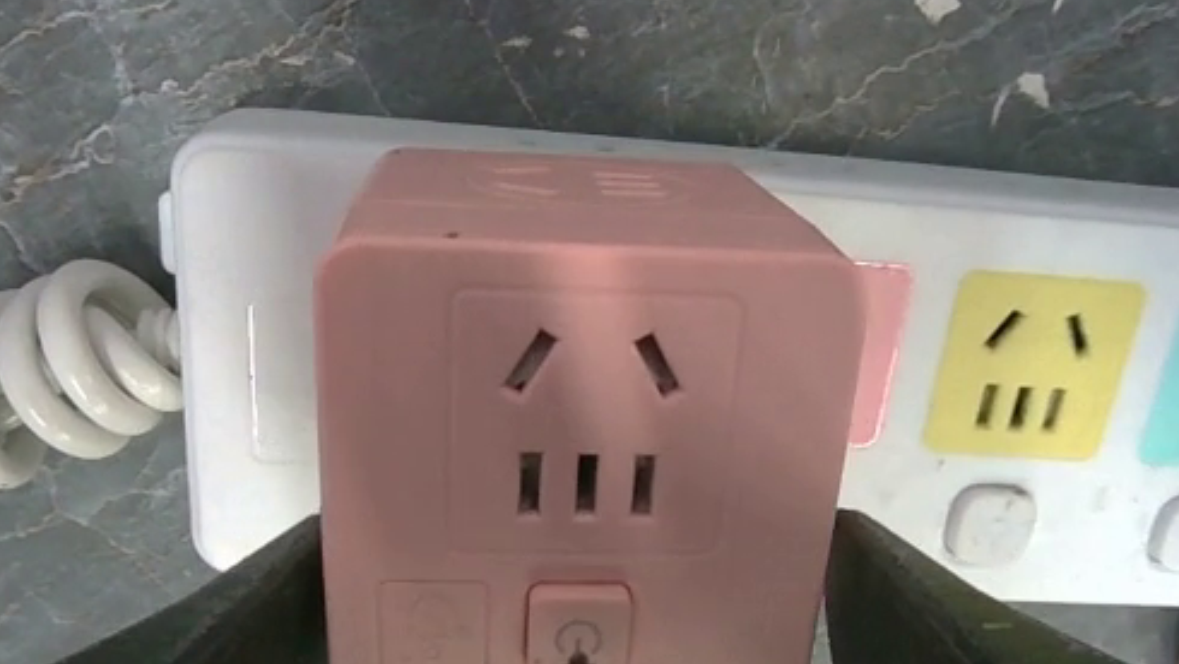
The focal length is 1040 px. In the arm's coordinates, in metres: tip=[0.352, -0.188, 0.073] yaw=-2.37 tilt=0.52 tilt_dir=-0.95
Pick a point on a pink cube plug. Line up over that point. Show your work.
Pink cube plug: pixel (569, 429)
Going straight down, the gripper lands at: (585, 537)
Error right in the picture: about -0.004 m
Error up in the picture: about 0.028 m
Picture right, in the arm's axes = (cos(yaw), sin(yaw)) = (cos(-2.37), sin(-2.37)) = (-0.717, -0.697)
Picture up, in the arm's axes = (-sin(yaw), cos(yaw)) = (0.697, -0.717)
Move = error right * picture right + error up * picture up = -0.004 * (-0.717, -0.697) + 0.028 * (0.697, -0.717) = (0.022, -0.017) m
Target = tip + move = (0.352, -0.188) + (0.022, -0.017) = (0.374, -0.205) m
Length of the move = sqrt(0.022^2 + (-0.017)^2) = 0.028 m
Lined up to begin with (within 0.02 m)? 0.028 >= 0.02, so no
